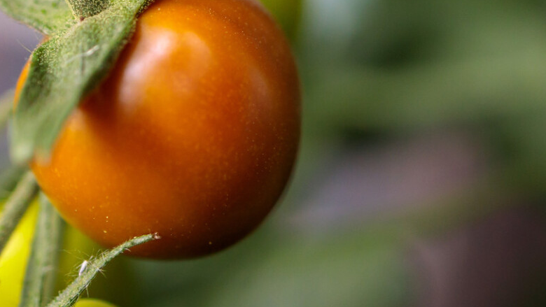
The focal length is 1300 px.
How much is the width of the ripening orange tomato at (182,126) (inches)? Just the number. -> 1.1
